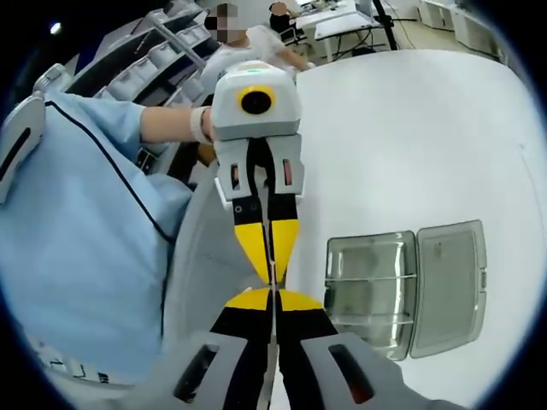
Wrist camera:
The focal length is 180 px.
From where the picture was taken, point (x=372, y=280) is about 207 millimetres away.
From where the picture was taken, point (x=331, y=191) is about 297 millimetres away.
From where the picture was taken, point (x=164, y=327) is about 181 millimetres away.
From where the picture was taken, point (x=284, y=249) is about 127 millimetres away.
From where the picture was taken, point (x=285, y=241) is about 129 millimetres away.
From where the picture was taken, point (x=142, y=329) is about 153 millimetres away.
